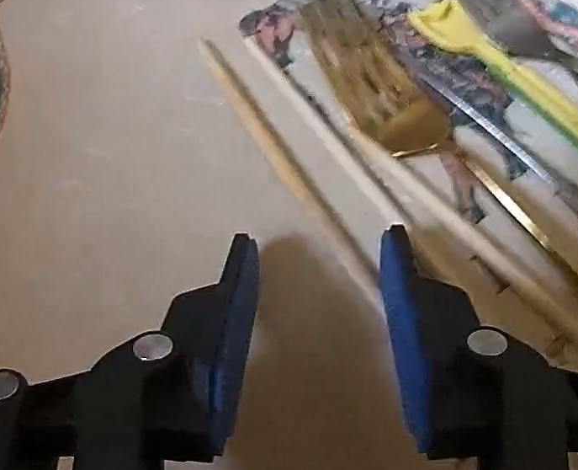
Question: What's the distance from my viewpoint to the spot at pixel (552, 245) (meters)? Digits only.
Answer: 0.130

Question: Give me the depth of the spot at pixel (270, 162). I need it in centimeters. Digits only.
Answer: 14.9

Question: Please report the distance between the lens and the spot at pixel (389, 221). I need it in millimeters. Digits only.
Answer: 139

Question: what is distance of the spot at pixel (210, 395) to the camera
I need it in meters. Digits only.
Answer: 0.078

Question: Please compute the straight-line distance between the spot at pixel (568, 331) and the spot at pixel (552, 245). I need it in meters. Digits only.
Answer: 0.025

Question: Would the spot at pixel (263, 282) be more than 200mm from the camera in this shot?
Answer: No

